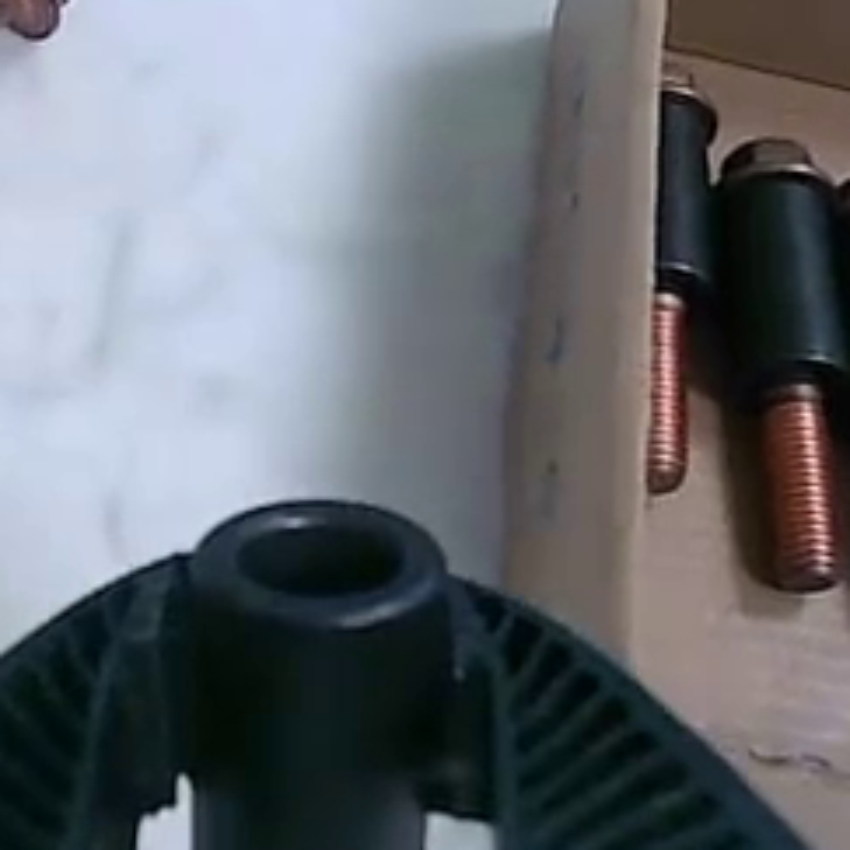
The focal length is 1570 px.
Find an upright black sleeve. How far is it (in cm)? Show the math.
Location: (313, 813)
Edges: (190, 755), (446, 759)
Size in the image = sqrt((446 - 190)^2 + (759 - 755)^2) = 256 px
True size: about 2.0 cm
Distance from the camera = focal length * true size / size in the image = 1570 * 2.0 / 256 = 12.3 cm
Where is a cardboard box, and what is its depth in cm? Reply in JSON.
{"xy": [585, 337], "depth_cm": 20.6}
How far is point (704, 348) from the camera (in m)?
0.252
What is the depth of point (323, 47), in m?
0.278
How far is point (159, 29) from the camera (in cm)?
27.3
